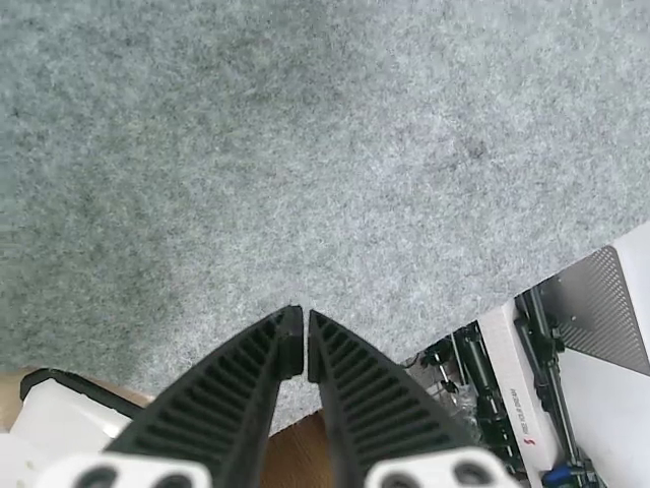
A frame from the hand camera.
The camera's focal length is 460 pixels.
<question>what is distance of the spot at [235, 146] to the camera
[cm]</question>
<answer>Somewhere near 23.1 centimetres.</answer>
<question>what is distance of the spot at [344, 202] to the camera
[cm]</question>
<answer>Somewhere near 25.7 centimetres.</answer>
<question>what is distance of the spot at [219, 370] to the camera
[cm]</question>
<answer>Somewhere near 10.2 centimetres.</answer>
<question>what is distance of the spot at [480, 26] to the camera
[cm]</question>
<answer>Somewhere near 27.2 centimetres.</answer>
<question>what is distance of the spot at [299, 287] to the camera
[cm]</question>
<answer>Somewhere near 25.3 centimetres.</answer>
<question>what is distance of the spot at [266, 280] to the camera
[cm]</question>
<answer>Somewhere near 24.6 centimetres.</answer>
